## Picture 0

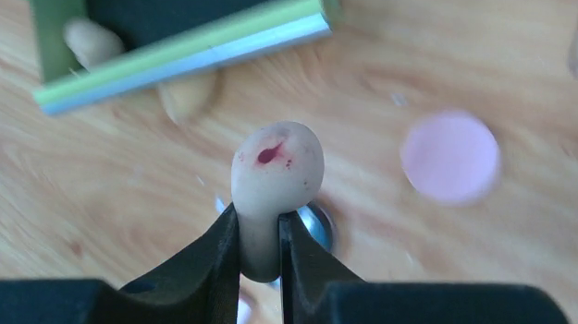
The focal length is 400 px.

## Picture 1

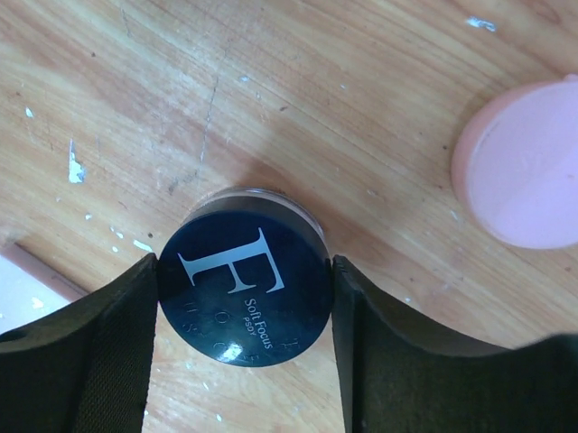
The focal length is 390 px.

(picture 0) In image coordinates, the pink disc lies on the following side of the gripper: right.
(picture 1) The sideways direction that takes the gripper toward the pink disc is right.
